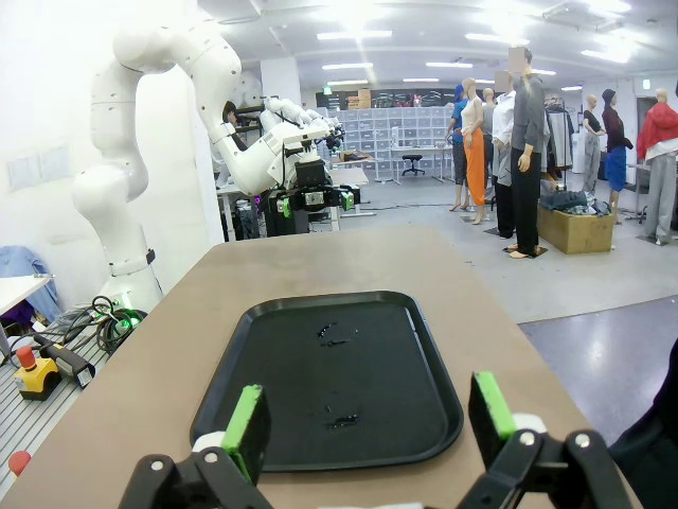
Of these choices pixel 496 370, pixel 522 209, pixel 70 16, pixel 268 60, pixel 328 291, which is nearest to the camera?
pixel 496 370

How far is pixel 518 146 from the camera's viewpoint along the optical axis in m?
2.897

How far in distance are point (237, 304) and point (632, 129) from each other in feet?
25.500

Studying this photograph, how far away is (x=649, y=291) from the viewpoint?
7.240ft

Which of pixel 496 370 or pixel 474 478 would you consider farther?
pixel 496 370

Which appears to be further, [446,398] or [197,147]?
[197,147]

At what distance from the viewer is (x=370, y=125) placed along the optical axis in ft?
18.906

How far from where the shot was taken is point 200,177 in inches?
74.73

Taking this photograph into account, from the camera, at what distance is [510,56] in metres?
2.610

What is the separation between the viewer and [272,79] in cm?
554.8

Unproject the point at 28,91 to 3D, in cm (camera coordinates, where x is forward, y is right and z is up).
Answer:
(162.9, -182.9, 105.7)

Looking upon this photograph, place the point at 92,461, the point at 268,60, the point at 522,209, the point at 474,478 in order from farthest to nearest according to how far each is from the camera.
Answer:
1. the point at 268,60
2. the point at 522,209
3. the point at 92,461
4. the point at 474,478

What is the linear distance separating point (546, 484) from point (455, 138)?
5297 millimetres

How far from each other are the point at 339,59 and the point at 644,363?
18.420 feet

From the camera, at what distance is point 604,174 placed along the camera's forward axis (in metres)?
4.907

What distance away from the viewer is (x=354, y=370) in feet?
1.359

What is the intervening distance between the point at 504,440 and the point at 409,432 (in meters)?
0.243

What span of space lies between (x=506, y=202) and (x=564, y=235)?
0.707 m

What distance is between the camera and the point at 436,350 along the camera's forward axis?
414mm

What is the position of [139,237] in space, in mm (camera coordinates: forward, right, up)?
(852, -462, 72)

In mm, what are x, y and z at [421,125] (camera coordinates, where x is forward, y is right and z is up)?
(5773, 1436, 2251)

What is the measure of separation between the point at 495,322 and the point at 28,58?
2.673m

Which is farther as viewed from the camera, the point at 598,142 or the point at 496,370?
the point at 598,142
